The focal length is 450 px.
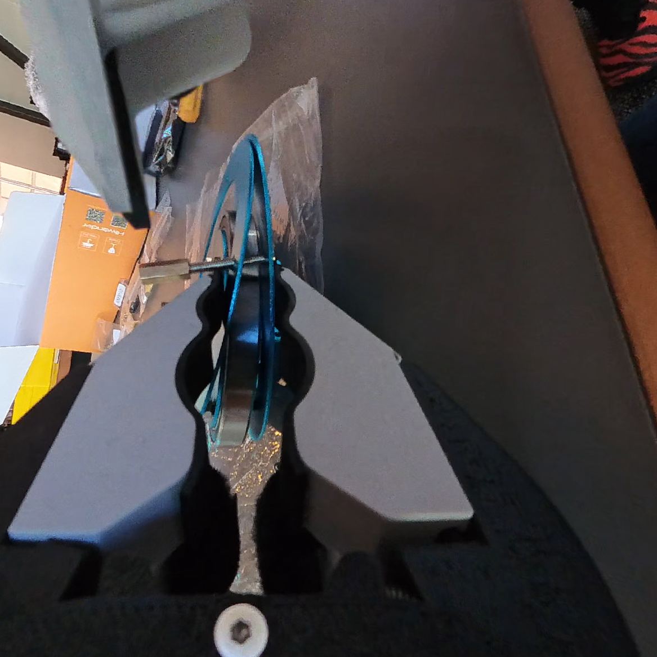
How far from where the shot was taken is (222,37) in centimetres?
14.3

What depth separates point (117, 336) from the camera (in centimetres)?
51.7

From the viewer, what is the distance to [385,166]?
0.161 metres

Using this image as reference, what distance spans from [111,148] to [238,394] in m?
0.072

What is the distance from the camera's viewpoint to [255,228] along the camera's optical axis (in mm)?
142

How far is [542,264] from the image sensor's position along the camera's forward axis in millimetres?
112

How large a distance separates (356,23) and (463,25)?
6.6 cm

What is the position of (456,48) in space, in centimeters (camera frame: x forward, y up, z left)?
(14.3, 8.4, -3.7)

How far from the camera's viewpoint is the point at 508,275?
0.119m

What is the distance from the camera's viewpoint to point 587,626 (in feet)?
0.200

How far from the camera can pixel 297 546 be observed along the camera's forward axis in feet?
0.541

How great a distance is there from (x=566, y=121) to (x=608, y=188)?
0.73 inches

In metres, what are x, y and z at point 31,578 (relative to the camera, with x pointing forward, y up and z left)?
(0.053, -0.032, 0.038)

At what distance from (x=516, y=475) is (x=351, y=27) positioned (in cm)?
18.9

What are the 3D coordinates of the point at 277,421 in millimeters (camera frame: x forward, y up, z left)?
(176, -36, 21)

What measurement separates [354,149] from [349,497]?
0.468ft

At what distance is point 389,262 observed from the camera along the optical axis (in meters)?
0.152

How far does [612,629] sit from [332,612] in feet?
0.112
